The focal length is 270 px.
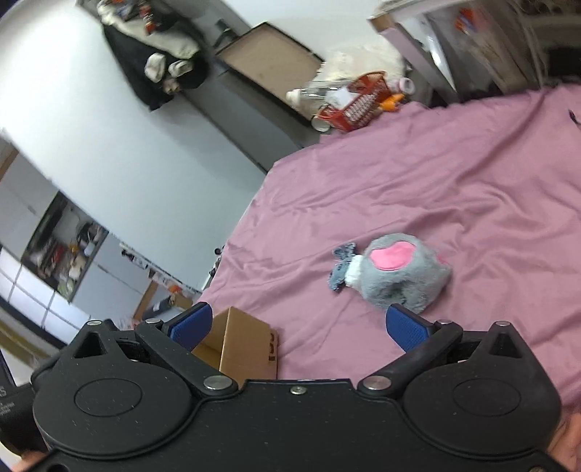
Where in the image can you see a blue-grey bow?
(341, 267)

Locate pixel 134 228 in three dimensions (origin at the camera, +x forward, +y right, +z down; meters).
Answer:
(1.293, -0.900, -0.062)

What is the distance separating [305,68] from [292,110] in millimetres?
245

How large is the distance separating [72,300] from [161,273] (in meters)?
1.164

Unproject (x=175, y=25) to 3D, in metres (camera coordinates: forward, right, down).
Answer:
(0.878, -0.578, -1.007)

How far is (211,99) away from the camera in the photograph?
4.453 feet

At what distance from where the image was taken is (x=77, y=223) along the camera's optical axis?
6.920 feet

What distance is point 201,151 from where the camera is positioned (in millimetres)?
1509

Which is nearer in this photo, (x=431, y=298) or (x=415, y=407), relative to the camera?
(x=415, y=407)

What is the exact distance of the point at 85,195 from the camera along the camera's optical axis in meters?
1.081

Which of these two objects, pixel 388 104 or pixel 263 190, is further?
pixel 263 190

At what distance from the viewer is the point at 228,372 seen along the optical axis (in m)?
0.288

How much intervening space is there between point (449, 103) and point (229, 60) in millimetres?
669

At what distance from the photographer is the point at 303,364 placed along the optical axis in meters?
0.327

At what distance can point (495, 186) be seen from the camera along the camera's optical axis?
0.267 m

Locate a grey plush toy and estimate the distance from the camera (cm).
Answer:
[399,272], 23.5 cm

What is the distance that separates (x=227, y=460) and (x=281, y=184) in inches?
26.23

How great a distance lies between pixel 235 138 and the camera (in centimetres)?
161.1

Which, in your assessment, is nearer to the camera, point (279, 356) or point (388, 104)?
point (279, 356)
